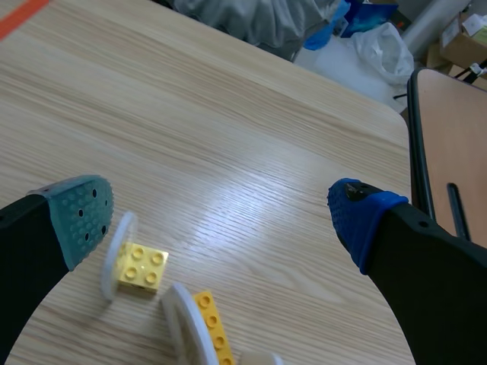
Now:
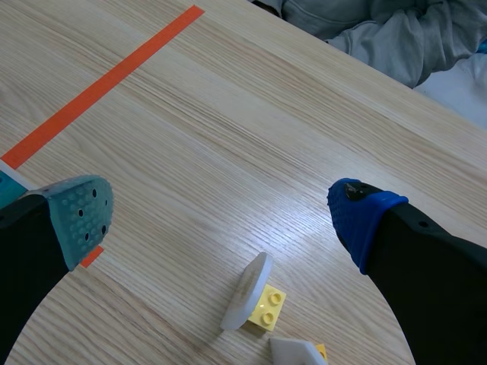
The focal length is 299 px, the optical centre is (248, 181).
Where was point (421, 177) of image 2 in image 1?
[292, 134]
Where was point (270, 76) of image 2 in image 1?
[140, 56]
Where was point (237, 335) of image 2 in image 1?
[127, 303]
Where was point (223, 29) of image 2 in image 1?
[84, 12]
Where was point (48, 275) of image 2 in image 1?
on the gripper
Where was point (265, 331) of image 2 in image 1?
[154, 291]
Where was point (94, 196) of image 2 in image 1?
on the gripper
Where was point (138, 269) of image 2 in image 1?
hidden
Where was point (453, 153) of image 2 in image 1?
[319, 110]
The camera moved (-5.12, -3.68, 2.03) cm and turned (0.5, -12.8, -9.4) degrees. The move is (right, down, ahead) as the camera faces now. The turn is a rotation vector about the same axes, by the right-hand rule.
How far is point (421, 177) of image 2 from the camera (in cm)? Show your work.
In image 1: (292, 134)
Lens distortion: small
With the camera's turn undone = (292, 134) rotated by (-0.5, 12.8, 9.4) degrees = (371, 148)
Shift in x = 371 − 421 = -50 px
Pixels from centre = 371 − 248 = 123 px
Depth = (focal length × move right − pixels from centre × move ahead) / shift = (299 × (-5.12) − 123 × 2.03) / (-50) = (-1530.88 − 249.69) / (-50) = -1780.57 / (-50) = 35.6 cm
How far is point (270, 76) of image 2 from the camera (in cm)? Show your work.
In image 1: (140, 56)
Lens distortion: small
With the camera's turn undone = (140, 56) rotated by (-0.5, 12.8, 9.4) degrees = (231, 55)
Shift in x = 231 − 270 = -39 px
Pixels from centre = 231 − 248 = -17 px
Depth = (focal length × move right − pixels from centre × move ahead) / shift = (299 × (-5.12) − (-17) × 2.03) / (-39) = (-1530.88 − (-34.51)) / (-39) = -1496.37 / (-39) = 38.4 cm
